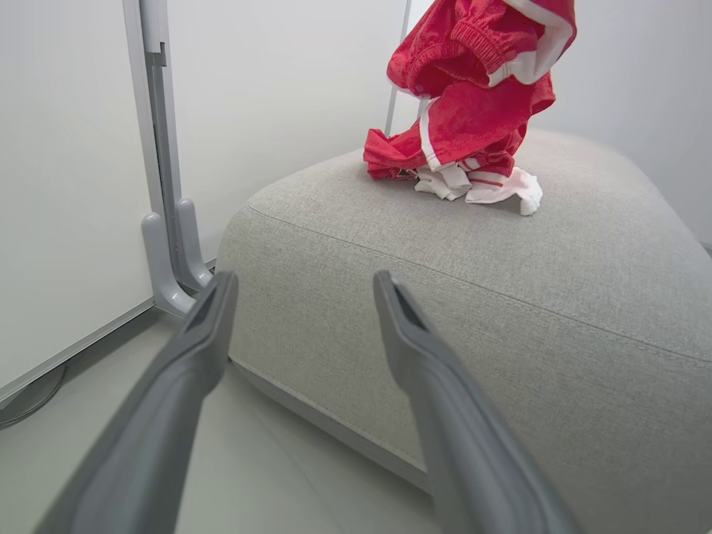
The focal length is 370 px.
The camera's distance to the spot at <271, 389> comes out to 48.3 centimeters.
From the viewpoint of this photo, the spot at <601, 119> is 109.6 centimeters away.
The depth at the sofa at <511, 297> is 31.2 centimeters.
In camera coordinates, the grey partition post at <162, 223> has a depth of 59.8 centimeters.
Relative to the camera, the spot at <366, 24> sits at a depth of 102.4 centimeters.
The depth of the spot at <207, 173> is 66.5 centimeters.
